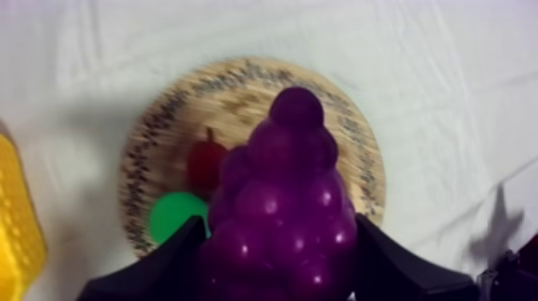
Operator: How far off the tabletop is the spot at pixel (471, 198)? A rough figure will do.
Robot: approximately 0 inches
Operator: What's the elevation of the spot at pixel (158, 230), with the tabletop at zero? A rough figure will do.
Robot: approximately 2 inches
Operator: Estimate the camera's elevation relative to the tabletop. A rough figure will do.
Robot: approximately 14 inches
